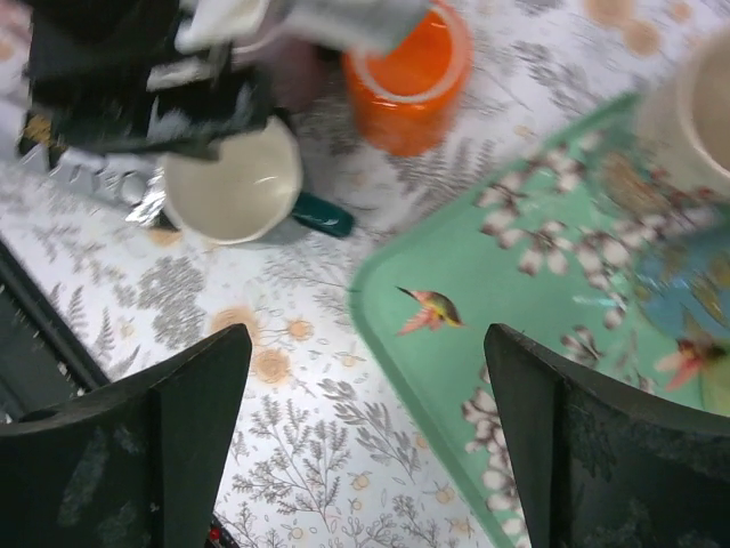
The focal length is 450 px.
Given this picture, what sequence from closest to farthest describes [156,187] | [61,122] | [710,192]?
[61,122] < [710,192] < [156,187]

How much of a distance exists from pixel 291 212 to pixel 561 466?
0.702ft

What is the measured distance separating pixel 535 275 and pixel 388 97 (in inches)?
7.14

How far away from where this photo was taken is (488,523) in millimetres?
352

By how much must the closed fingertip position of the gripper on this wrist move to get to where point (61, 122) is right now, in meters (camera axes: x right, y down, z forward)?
(-0.124, -0.083, 0.031)

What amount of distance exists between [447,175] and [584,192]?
4.36 inches

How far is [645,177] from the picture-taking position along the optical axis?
27.4 cm

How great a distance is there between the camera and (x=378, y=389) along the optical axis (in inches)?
14.40

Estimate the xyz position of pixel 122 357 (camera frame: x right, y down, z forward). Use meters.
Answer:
(-0.209, 0.067, 0.375)

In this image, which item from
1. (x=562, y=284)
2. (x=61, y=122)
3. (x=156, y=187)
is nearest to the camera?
(x=61, y=122)

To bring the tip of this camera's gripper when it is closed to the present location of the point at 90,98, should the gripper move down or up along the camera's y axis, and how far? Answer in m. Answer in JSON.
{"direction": "up", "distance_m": 0.090}

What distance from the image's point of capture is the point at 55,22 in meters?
0.14

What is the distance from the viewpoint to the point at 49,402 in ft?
1.23

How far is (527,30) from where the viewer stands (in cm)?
36.9

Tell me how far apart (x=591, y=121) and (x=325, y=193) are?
225mm

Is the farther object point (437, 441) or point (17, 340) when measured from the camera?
point (17, 340)

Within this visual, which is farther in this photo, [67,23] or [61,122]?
[61,122]

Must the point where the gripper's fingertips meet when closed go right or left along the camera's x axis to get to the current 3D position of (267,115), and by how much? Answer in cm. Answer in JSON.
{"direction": "left", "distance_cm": 3.4}

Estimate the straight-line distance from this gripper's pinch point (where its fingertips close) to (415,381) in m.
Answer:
0.22

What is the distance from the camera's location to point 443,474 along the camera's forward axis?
362 millimetres

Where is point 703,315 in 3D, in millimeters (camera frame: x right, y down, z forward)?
(209, 23, 277)

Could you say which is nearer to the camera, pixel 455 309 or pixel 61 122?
pixel 61 122

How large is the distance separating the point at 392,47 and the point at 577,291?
27.8 cm

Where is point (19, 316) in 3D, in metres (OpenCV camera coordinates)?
(-0.300, 0.033, 0.379)

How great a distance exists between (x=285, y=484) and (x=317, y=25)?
1.120 feet

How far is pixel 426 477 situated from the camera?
14.27 inches

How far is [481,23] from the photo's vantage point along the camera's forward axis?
370 mm
